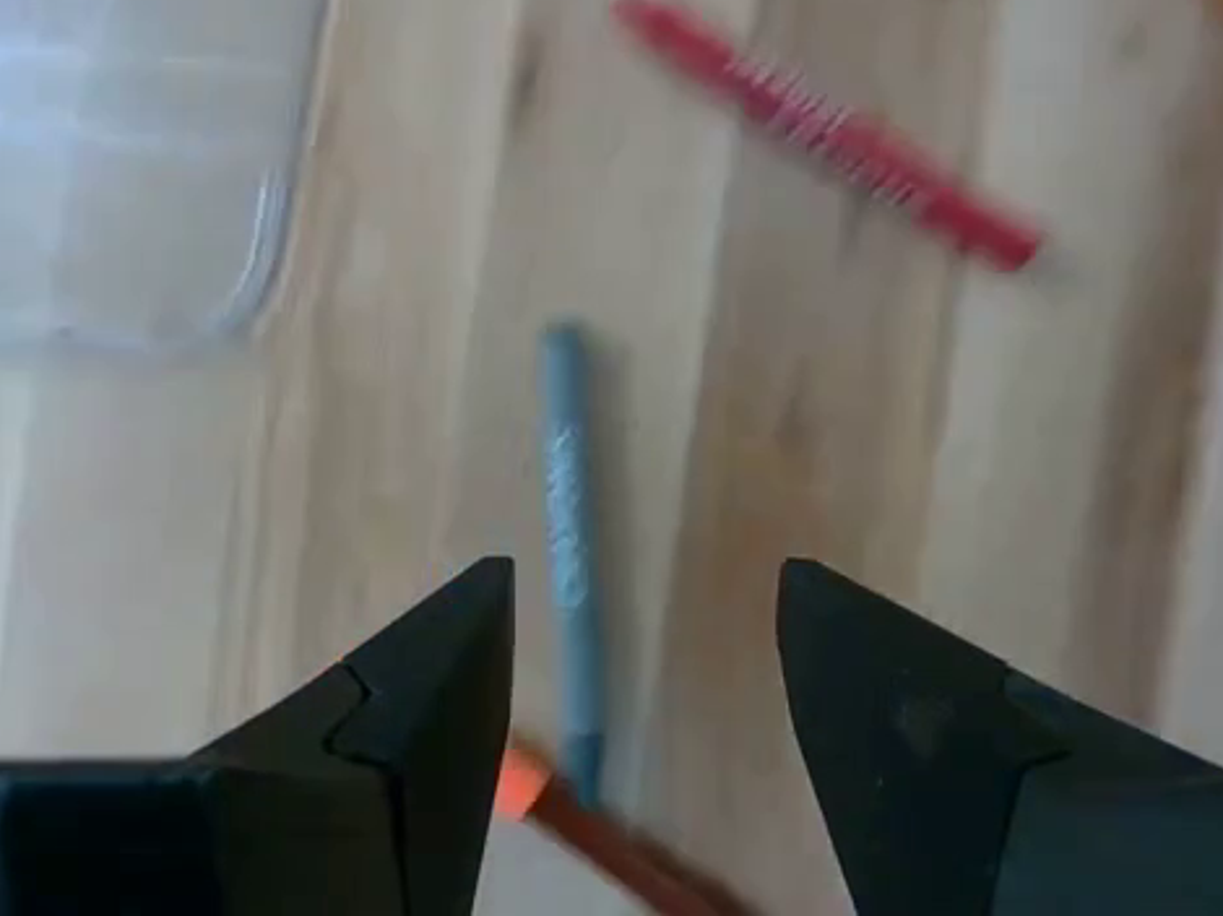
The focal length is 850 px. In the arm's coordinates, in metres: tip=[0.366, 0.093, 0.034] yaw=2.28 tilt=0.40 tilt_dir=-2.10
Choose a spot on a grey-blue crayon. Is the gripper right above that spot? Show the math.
Grey-blue crayon: pixel (571, 558)
Where the gripper would land: (675, 566)
Offset right in the image ≈ -0.019 m
Offset up in the image ≈ 0.001 m
Image right, in the arm's axes = (cos(yaw), sin(yaw)) = (cos(2.28), sin(2.28)) = (-0.651, 0.759)
Image up, in the arm's axes = (-sin(yaw), cos(yaw)) = (-0.759, -0.651)
Move = offset right * image right + offset up * image up = -0.019 * (-0.651, 0.759) + 0.001 * (-0.759, -0.651) = (0.012, -0.015) m
Goal = tip + move = (0.366, 0.093) + (0.012, -0.015) = (0.378, 0.078) m
Length of the move = sqrt(0.012^2 + (-0.015)^2) = 0.019 m
Lined up (within 0.02 m)? 0.019 < 0.02, so yes
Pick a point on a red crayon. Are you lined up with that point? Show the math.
Red crayon: pixel (826, 126)
Where the gripper would land: (675, 566)
Offset right in the image ≈ 0.028 m
Offset up in the image ≈ 0.079 m
Image right, in the arm's axes = (cos(yaw), sin(yaw)) = (cos(2.28), sin(2.28)) = (-0.651, 0.759)
Image up, in the arm's axes = (-sin(yaw), cos(yaw)) = (-0.759, -0.651)
Move = offset right * image right + offset up * image up = 0.028 * (-0.651, 0.759) + 0.079 * (-0.759, -0.651) = (-0.078, -0.030) m
Goal = tip + move = (0.366, 0.093) + (-0.078, -0.030) = (0.288, 0.063) m
Length of the move = sqrt((-0.078)^2 + (-0.030)^2) = 0.084 m
Lined up (within 0.02 m)? 0.084 >= 0.02, so no
